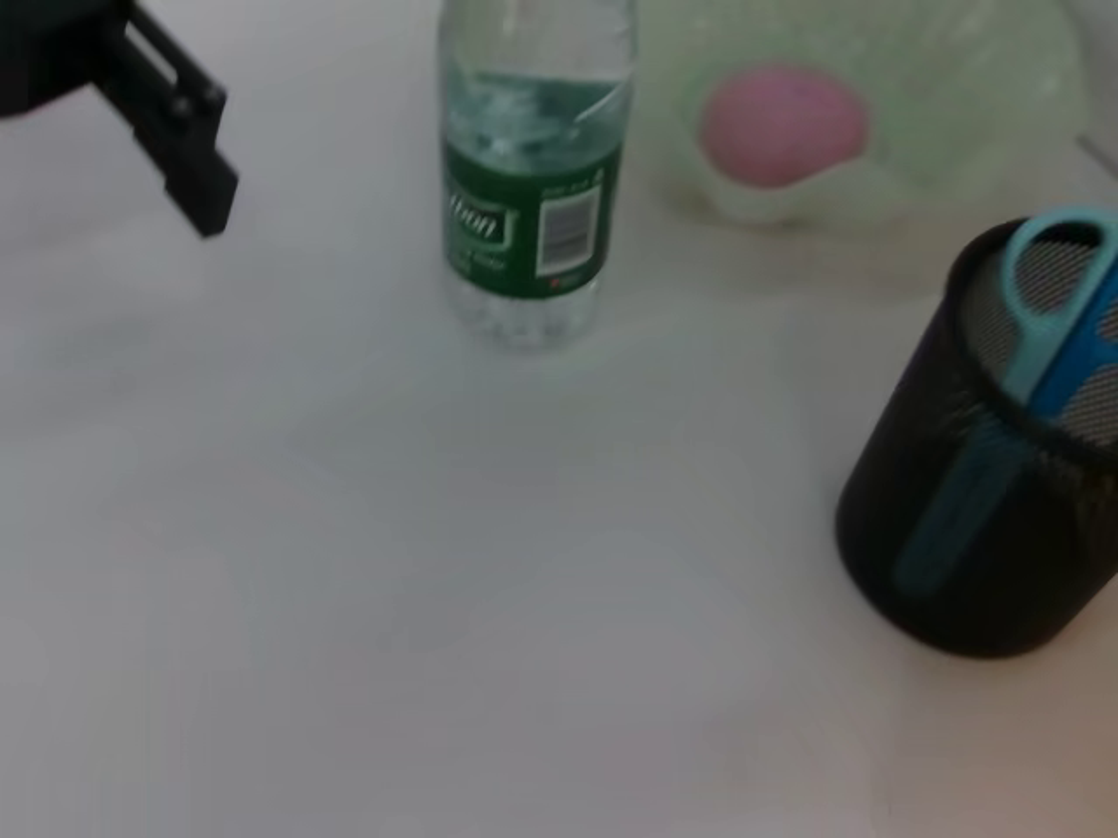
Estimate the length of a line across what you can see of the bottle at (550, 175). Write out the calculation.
Actual span: about 5.9 cm
Edge pixels: (442, 175), (619, 175)
Span in the image = 619 - 442 = 177 px
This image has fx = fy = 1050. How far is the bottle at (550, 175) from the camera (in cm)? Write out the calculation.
Depth = focal length * actual span / span in the image = 1050 * 5.9 / 177 = 35.0 cm
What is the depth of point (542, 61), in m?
0.320
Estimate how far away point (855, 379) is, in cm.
39.9
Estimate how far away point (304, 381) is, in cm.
37.7
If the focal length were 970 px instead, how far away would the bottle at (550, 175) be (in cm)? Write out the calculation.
Depth = focal length * actual span / span in the image = 970 * 5.9 / 177 = 32.3 cm
